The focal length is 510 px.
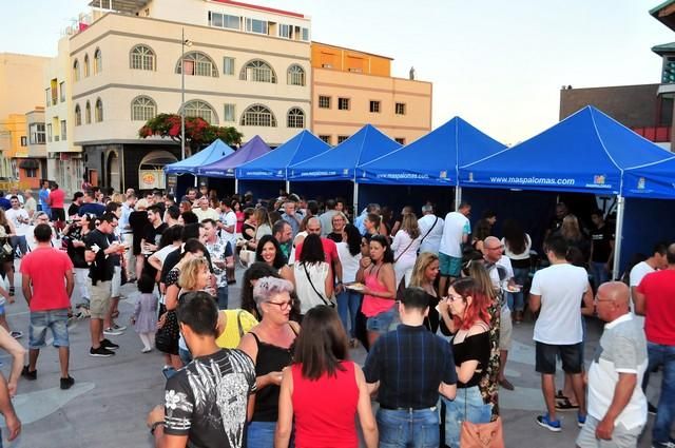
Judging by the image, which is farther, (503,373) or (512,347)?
(512,347)

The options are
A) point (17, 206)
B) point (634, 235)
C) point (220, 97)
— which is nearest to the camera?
point (634, 235)

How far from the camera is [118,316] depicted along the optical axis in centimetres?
787

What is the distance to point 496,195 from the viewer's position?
1107 cm

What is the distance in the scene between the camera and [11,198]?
36.6ft

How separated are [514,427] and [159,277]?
3896 mm

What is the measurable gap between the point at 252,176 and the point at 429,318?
11.2 meters

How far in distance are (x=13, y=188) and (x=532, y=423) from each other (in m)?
44.4

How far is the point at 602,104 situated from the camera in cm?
3409

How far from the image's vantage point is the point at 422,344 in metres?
2.78

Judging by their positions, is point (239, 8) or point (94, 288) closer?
point (94, 288)

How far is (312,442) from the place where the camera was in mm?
2477

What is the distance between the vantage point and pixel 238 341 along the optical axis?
3279 mm

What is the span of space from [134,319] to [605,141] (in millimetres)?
7512

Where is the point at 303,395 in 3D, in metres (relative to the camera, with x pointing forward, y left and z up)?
(2.44, 0.16, -0.82)

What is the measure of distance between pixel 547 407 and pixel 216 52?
35196 millimetres

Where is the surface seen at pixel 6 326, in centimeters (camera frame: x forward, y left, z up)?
(638, 412, -127)

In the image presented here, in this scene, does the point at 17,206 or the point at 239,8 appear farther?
the point at 239,8

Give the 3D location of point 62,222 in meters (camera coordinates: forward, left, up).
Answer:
(15.90, 8.53, 0.03)

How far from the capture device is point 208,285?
445 cm

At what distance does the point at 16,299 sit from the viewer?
8.95 m

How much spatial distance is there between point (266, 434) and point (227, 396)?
676 millimetres

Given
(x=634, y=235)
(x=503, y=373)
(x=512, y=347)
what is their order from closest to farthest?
(x=503, y=373), (x=512, y=347), (x=634, y=235)
